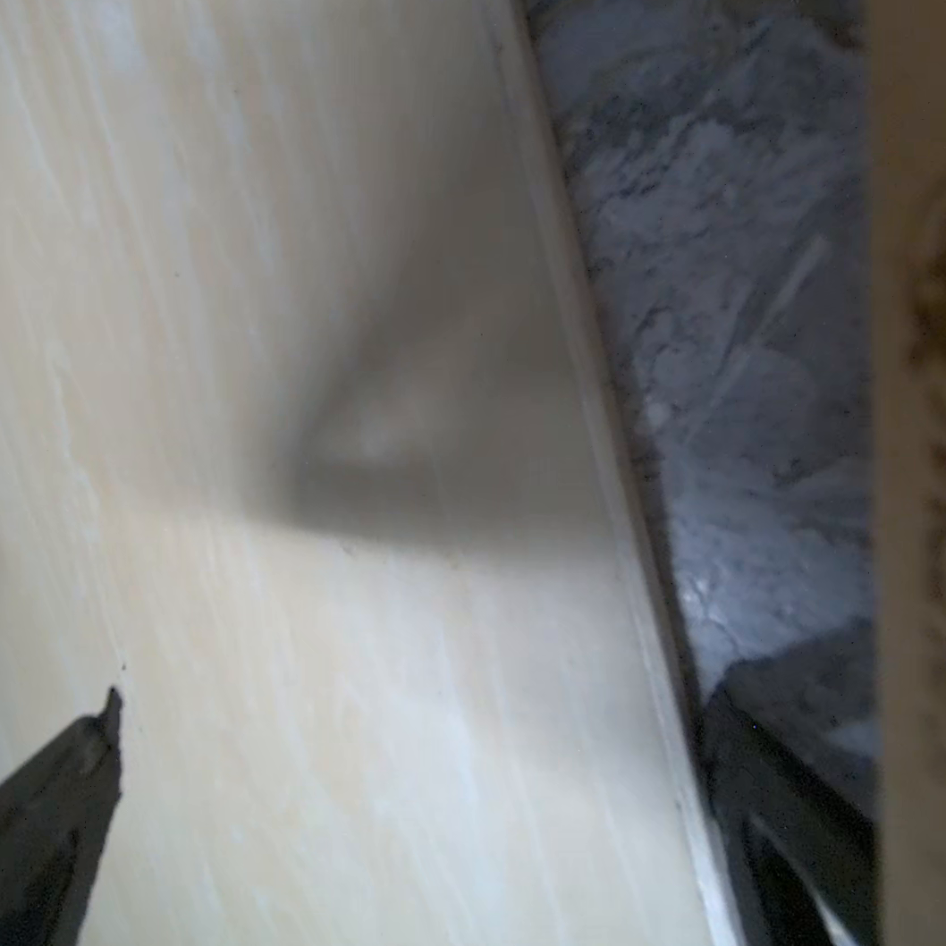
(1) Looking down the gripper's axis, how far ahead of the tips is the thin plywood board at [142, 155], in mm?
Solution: About 60 millimetres
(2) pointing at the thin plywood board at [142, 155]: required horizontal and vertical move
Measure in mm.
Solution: 53 millimetres left, 77 millimetres up
